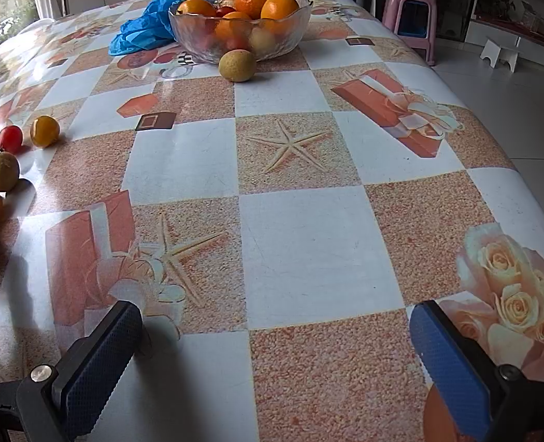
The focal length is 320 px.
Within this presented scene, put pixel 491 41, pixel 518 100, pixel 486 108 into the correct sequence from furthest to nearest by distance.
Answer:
pixel 491 41 > pixel 518 100 > pixel 486 108

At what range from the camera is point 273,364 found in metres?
0.105

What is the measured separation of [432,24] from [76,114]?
1793mm

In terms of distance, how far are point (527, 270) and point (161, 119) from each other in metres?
0.230

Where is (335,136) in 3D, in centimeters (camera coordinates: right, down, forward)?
(3.7, -4.9, 18.0)

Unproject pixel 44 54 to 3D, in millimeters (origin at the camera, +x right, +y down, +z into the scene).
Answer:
(-333, -240, 330)

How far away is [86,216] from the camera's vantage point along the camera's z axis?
0.476 feet

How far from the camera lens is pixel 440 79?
0.752 feet

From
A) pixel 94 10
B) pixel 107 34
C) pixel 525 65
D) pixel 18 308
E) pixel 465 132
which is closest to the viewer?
pixel 18 308

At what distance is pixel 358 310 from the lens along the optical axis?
4.59 inches

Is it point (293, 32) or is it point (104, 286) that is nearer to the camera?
point (104, 286)

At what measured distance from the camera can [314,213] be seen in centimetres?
14.6

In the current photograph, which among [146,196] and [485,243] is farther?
[146,196]

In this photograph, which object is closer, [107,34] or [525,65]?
[107,34]

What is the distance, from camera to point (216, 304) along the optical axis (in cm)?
11.9

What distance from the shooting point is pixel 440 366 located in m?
0.081

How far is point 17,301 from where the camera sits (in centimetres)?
11.3

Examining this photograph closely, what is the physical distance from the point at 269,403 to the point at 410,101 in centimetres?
20.5

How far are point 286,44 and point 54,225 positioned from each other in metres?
0.214

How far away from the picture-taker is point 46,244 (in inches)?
5.27

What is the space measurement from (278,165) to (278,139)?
0.073ft

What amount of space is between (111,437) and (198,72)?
0.253 meters

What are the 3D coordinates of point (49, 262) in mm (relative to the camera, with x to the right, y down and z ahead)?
(-108, 21, 127)
